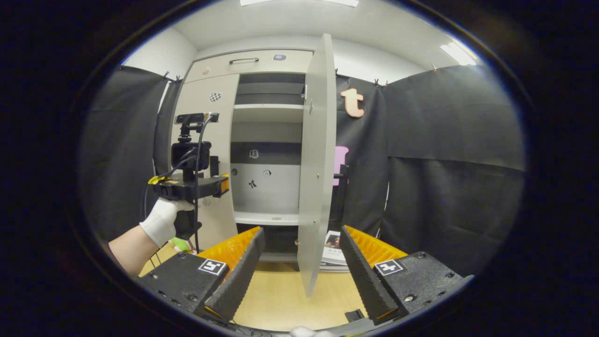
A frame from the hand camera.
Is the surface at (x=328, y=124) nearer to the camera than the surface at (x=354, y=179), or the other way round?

the surface at (x=328, y=124)

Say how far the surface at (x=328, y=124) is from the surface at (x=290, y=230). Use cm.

76 centimetres

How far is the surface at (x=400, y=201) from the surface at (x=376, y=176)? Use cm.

32 centimetres

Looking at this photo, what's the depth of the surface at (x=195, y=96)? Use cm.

38 centimetres

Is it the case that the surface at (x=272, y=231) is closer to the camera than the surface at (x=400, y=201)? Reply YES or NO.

YES

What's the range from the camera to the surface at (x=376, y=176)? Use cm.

110 centimetres

